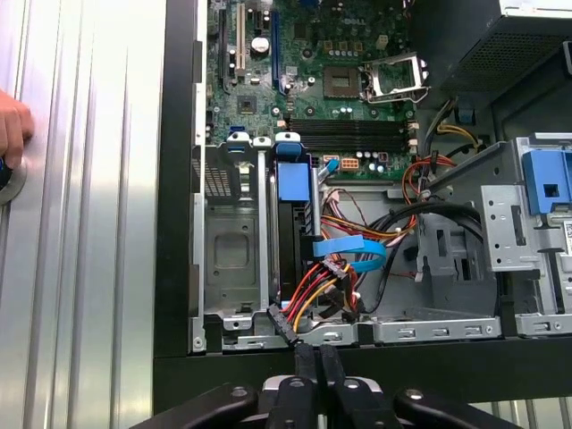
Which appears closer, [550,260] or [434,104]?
[550,260]

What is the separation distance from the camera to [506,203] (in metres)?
0.247

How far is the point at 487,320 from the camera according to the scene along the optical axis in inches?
8.84

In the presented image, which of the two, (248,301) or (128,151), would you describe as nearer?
(248,301)

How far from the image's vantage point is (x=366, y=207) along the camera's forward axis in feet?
1.323

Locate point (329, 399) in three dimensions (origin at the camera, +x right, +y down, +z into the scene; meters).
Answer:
(0.015, 0.061, 0.119)

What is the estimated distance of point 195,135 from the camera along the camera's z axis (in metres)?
0.229

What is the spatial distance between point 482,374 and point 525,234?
102 millimetres

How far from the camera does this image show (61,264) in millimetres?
366

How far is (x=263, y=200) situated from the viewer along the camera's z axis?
0.783ft

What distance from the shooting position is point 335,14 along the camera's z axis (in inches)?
16.95

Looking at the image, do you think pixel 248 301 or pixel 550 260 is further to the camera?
pixel 248 301

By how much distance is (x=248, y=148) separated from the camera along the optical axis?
24.8 cm

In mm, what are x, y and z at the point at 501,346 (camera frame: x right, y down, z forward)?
(134, 79, 217)

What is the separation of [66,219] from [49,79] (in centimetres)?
16.8

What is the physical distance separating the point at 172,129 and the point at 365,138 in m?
0.242

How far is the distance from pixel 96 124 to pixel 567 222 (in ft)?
1.491

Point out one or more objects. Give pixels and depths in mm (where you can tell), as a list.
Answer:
- disk (294, 223): 240 mm
- flat blue cable (349, 250)
